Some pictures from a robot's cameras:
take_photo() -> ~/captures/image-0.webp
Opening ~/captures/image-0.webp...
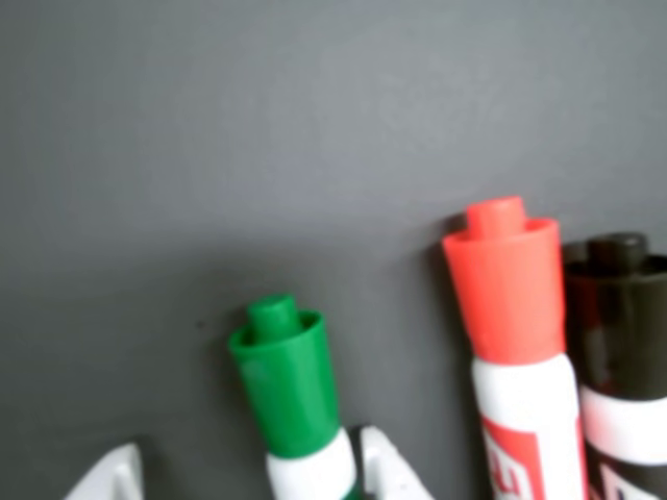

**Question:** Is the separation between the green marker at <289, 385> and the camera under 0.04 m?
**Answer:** no

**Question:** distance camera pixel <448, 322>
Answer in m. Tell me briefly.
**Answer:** Depth: 0.087 m.

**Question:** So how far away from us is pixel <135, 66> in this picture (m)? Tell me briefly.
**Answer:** Close to 0.081 m.

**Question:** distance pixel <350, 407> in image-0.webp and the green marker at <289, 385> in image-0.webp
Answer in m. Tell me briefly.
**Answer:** Best guess: 0.028 m.

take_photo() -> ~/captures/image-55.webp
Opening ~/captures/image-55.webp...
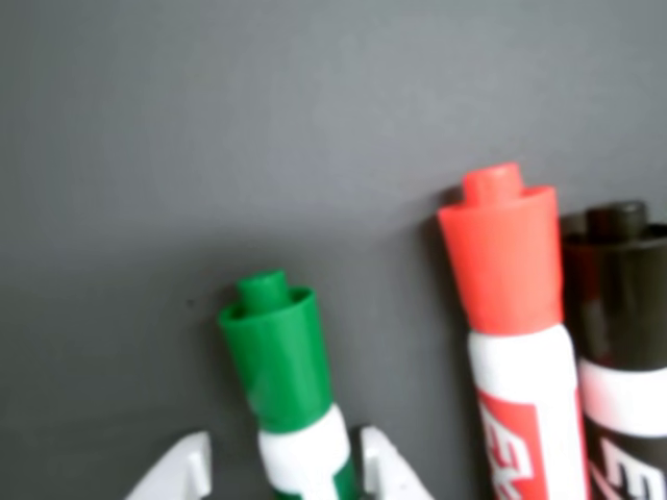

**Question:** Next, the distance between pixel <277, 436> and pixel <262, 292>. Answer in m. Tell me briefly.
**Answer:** Somewhere around 0.029 m.

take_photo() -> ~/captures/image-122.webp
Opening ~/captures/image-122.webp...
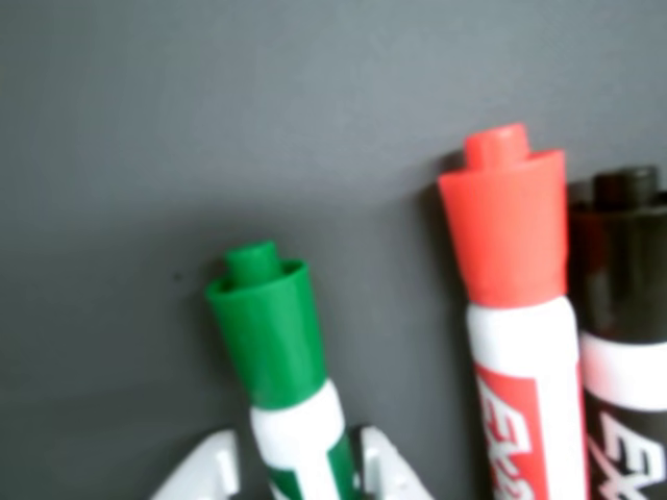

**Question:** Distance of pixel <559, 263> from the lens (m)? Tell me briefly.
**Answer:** Approximately 0.061 m.

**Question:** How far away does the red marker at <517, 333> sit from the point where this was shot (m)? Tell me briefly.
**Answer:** 0.063 m or so.

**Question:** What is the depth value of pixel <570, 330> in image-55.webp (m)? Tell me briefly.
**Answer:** Around 0.075 m.

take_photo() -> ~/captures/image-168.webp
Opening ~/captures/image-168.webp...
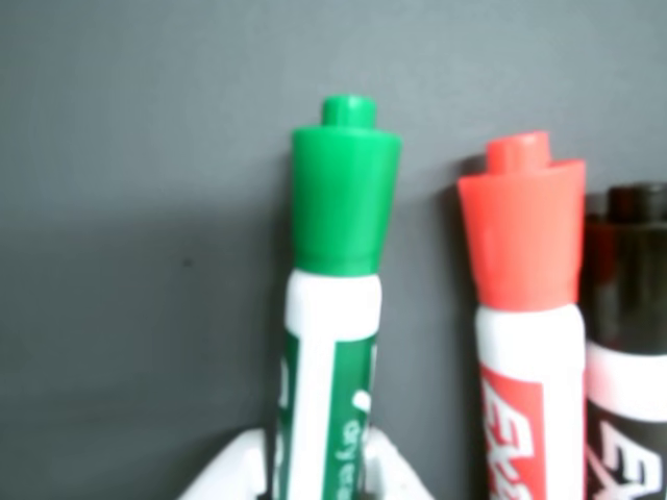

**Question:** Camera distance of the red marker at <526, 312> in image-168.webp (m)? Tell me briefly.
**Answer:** That's 0.062 m.

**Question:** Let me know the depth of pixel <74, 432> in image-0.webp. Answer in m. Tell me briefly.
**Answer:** Close to 0.098 m.

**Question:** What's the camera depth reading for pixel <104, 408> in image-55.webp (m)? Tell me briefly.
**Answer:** I'd say 0.088 m.

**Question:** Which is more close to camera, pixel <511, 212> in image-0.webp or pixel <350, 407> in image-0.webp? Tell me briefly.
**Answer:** Pretty sure it's pixel <511, 212> in image-0.webp.

